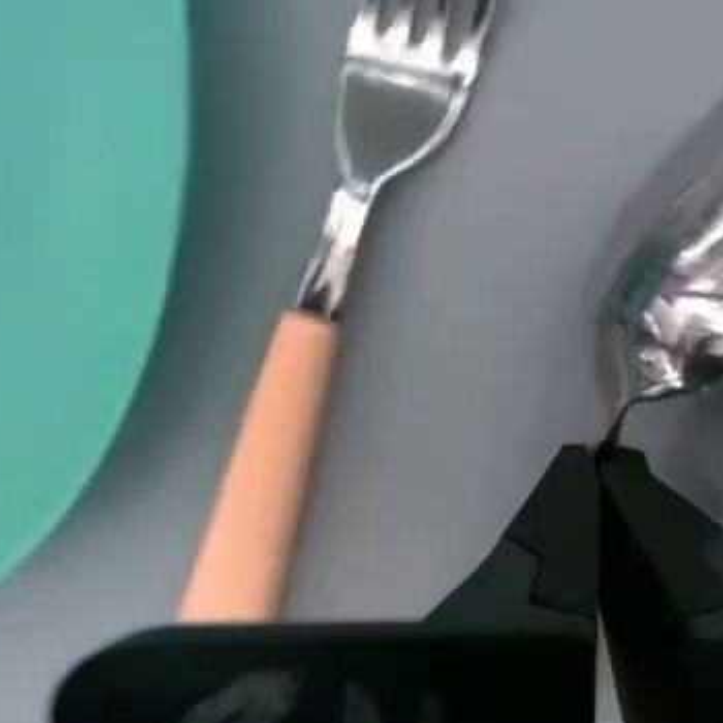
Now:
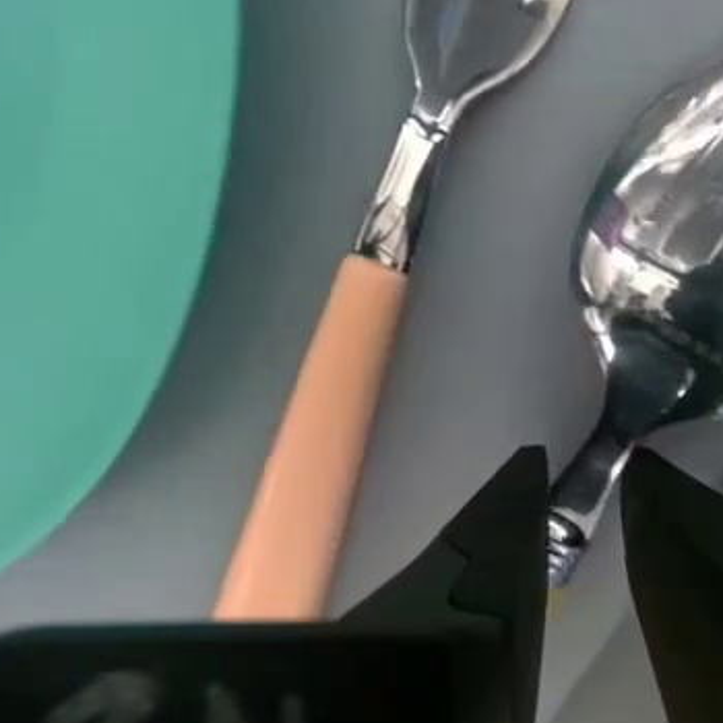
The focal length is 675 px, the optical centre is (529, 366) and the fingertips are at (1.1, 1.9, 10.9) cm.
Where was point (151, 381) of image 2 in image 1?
[119, 410]
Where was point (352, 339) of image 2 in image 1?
[293, 380]
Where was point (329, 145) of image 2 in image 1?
[267, 222]
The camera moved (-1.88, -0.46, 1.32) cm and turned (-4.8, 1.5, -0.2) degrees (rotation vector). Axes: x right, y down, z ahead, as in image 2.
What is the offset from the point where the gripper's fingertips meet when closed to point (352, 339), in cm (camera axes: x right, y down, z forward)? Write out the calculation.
Match in image 1: (293, 380)
Lens distortion: small
Without the rotation = (293, 380) rotated by (4.8, -1.5, 0.2) degrees = (273, 322)
Shift in x = 273 − 352 = -79 px
Pixels from centre = 273 − 529 = -256 px
Depth = (focal length × move right − pixels from centre × move ahead) / shift = (675 × (-1.88) − (-256) × 1.32) / (-79) = (-1269 − (-337.92)) / (-79) = -931.08 / (-79) = 11.8 cm
Right of the camera = (x − centre x) × depth / focal length = (352 − 529) × 11.8 / 675 = -3.1 cm
Down from the camera = (y − centre y) × depth / focal length = (339 − 366) × 11.8 / 675 = -0.5 cm
From the fingertips = (right, down, depth) − fingertips = (-3.1, -0.5, 11.8) − (1.1, 1.9, 10.9) = (-4.2, -2.4, 0.9) cm
If I closed now, would that point be between the fingertips? no
